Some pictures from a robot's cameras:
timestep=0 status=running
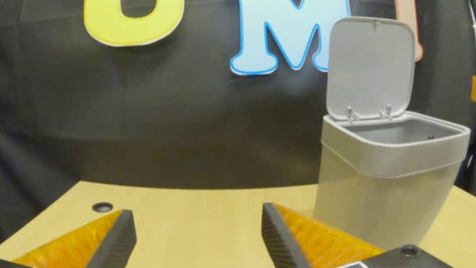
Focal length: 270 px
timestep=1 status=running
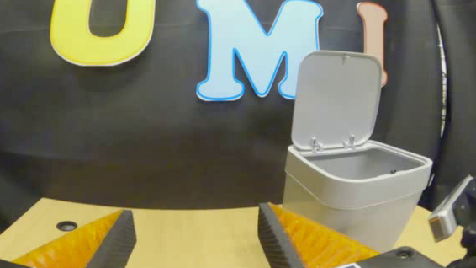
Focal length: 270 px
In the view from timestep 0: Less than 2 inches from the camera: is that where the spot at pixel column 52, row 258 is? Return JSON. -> {"value": false}
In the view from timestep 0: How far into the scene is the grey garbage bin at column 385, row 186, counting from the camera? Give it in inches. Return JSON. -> {"value_in": 13.0}
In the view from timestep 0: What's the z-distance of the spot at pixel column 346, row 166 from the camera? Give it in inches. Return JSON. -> {"value_in": 16.4}
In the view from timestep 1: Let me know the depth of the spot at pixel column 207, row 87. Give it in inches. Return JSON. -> {"value_in": 26.9}
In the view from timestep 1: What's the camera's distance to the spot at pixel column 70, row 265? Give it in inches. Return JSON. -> {"value_in": 3.1}
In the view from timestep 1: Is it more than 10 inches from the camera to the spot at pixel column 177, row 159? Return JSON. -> {"value": true}
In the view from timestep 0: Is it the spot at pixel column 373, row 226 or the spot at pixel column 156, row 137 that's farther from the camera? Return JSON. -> {"value": "spot at pixel column 156, row 137"}
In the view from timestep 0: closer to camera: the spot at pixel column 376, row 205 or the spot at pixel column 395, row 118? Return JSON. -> {"value": "spot at pixel column 376, row 205"}
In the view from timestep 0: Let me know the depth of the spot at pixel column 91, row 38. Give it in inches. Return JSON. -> {"value_in": 24.5}
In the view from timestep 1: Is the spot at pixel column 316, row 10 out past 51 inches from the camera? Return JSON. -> {"value": false}
